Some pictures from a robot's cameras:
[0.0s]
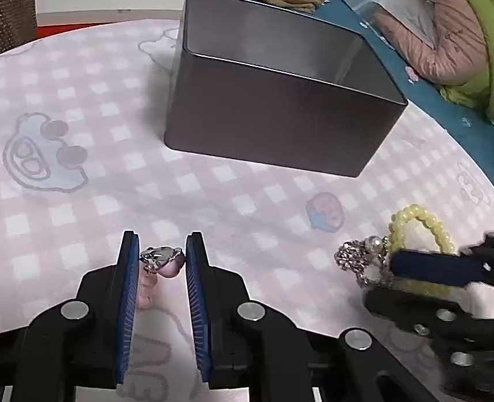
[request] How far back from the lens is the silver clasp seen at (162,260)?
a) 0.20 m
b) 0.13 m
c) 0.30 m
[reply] b) 0.13 m
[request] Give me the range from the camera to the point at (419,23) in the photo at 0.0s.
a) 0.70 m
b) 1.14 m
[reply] b) 1.14 m
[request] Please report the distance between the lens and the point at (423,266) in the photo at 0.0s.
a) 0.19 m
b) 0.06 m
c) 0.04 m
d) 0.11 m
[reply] a) 0.19 m
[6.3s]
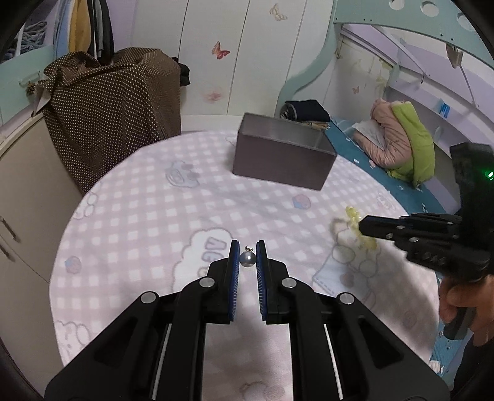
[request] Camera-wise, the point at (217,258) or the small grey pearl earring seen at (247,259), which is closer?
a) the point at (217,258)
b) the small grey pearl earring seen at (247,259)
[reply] b) the small grey pearl earring seen at (247,259)
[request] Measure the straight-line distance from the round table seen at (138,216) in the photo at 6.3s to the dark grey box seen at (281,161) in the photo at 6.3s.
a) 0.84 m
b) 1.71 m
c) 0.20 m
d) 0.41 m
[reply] c) 0.20 m
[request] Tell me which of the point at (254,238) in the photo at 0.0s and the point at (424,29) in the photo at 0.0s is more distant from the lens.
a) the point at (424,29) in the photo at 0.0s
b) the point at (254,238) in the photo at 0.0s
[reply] a) the point at (424,29) in the photo at 0.0s
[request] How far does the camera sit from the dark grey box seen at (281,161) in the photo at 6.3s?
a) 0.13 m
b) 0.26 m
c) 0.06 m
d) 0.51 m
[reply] b) 0.26 m
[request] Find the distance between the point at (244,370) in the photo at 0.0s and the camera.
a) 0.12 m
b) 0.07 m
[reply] b) 0.07 m
